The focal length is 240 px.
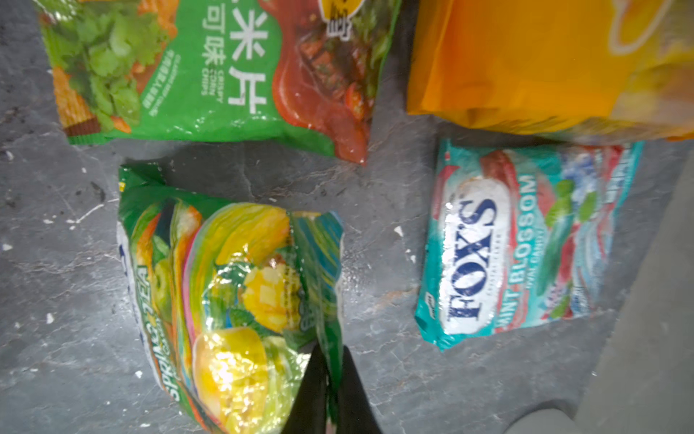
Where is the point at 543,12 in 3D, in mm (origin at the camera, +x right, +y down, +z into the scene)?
(67, -61, 77)

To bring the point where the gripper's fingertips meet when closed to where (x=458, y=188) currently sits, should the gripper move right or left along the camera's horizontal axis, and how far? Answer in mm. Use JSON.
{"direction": "right", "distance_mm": 70}

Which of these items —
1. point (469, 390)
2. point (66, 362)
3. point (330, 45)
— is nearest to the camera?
point (330, 45)

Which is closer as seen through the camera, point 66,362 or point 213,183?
point 213,183

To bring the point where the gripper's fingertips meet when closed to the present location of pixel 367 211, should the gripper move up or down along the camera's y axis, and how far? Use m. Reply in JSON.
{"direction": "up", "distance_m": 0.054}

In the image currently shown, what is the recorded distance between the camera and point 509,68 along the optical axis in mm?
85

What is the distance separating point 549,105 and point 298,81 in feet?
0.314

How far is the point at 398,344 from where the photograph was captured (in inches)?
7.74

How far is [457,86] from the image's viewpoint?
97 millimetres

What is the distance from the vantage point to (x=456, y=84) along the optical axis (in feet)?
0.318

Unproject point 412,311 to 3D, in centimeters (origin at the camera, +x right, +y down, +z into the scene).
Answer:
(6.2, 6.9, 18.8)

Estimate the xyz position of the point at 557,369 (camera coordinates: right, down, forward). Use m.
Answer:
(0.225, 0.142, 0.242)

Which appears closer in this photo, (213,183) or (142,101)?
(142,101)

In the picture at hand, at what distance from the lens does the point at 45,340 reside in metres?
0.152

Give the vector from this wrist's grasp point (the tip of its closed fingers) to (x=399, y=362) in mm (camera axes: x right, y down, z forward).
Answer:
(57, 64, 109)

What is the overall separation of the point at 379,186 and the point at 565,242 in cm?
12.2

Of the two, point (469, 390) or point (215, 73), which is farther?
point (469, 390)

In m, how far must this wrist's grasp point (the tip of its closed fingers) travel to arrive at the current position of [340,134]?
0.087

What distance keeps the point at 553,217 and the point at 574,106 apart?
75mm

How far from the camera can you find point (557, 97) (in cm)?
8.9

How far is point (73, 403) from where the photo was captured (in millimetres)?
169

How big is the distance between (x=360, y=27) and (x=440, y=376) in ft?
0.833

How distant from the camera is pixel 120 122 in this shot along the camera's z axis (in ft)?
0.354

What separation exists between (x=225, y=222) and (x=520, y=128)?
0.135 meters

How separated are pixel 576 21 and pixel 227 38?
12.0 centimetres

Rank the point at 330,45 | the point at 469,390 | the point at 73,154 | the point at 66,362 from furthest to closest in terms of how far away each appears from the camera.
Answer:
the point at 469,390 > the point at 66,362 > the point at 73,154 > the point at 330,45

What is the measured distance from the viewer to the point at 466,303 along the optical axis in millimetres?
150
